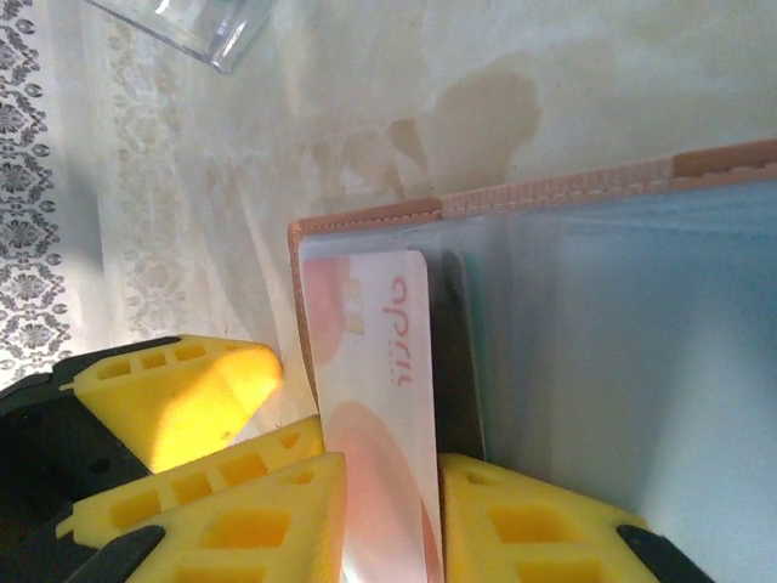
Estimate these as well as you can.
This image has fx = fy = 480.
[request] How far would the fingers have to move in a straight line to touch the pink card?
[reply] 0.035 metres
